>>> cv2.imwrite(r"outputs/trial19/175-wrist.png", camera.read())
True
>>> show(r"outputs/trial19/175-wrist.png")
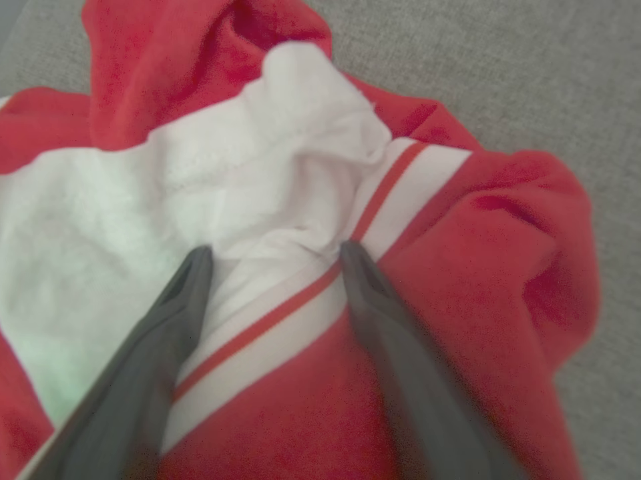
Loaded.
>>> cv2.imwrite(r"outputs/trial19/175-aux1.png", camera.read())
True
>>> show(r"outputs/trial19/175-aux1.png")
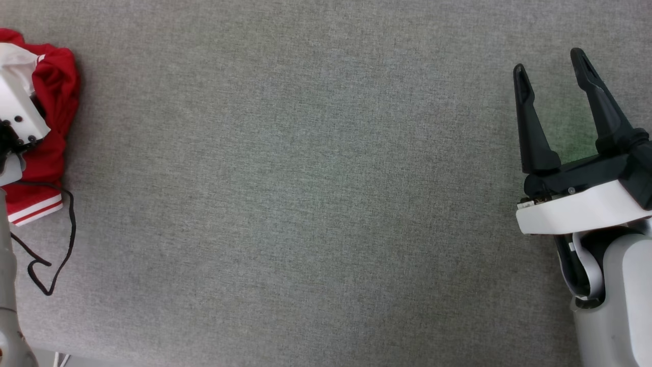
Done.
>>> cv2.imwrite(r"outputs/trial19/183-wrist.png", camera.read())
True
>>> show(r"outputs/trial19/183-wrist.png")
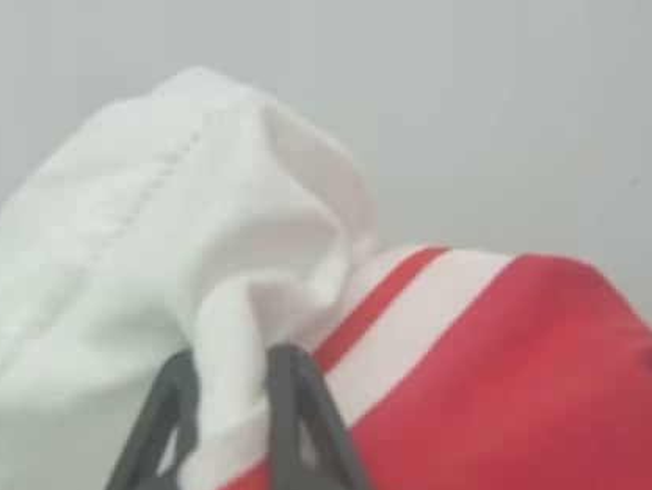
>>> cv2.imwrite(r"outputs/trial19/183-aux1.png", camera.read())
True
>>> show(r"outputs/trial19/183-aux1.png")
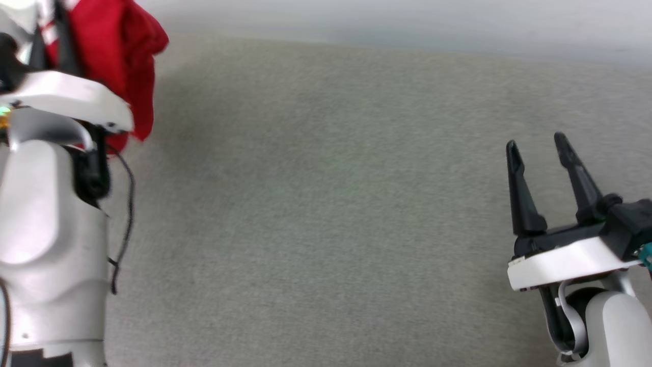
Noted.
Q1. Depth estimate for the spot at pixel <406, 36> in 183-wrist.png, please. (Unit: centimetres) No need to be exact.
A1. Looks like 48 centimetres.

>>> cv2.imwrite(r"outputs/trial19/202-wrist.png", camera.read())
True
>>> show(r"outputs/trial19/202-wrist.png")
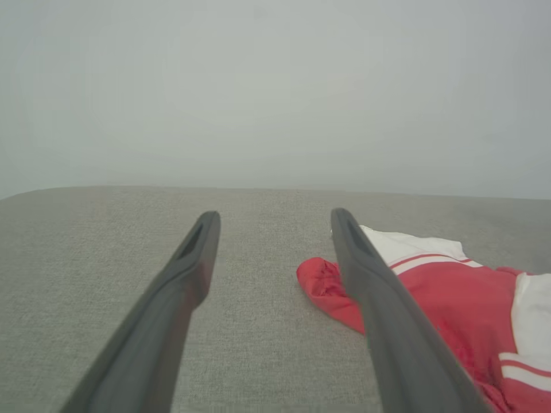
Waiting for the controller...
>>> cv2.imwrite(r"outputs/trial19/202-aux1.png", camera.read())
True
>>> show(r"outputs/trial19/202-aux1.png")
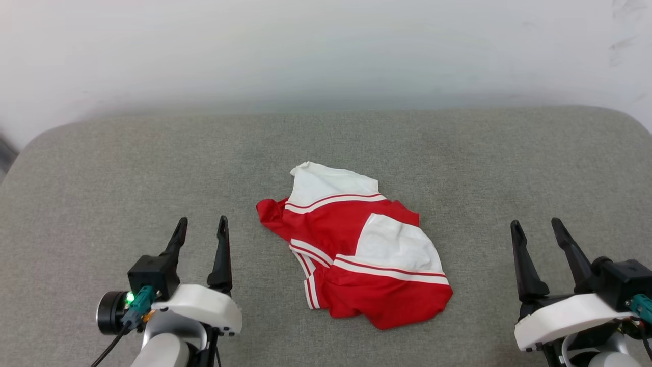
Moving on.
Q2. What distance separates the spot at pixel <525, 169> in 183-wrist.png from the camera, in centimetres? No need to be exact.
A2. Somewhere near 48 centimetres.

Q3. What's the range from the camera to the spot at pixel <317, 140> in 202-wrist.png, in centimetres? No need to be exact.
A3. Close to 59 centimetres.

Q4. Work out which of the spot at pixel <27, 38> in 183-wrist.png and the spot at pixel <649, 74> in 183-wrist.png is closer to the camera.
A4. That would be the spot at pixel <649, 74> in 183-wrist.png.

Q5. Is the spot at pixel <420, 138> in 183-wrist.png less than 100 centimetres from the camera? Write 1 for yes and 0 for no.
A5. 1

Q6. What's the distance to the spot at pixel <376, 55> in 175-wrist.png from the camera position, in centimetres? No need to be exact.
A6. It's about 10 centimetres away.

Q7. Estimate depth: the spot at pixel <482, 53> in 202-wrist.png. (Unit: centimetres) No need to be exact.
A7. Somewhere near 51 centimetres.

